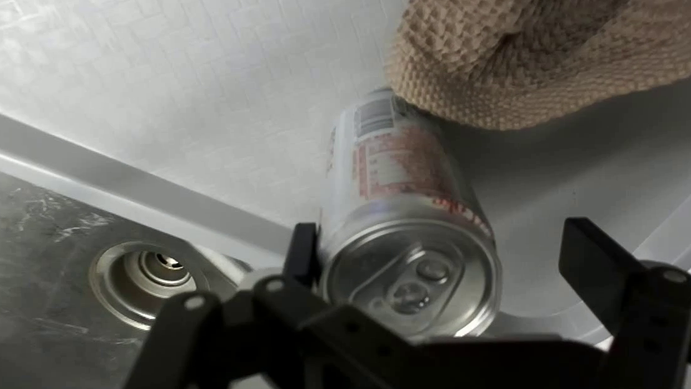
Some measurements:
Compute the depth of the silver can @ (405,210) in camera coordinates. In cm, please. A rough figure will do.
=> 13 cm.
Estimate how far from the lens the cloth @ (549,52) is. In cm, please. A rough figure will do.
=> 18 cm.
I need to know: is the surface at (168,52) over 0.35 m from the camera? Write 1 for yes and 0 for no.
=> 0
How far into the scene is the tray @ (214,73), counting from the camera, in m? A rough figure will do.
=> 0.20 m.
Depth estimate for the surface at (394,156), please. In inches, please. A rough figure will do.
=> 6 in.
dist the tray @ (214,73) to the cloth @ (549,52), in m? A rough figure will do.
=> 0.14 m.
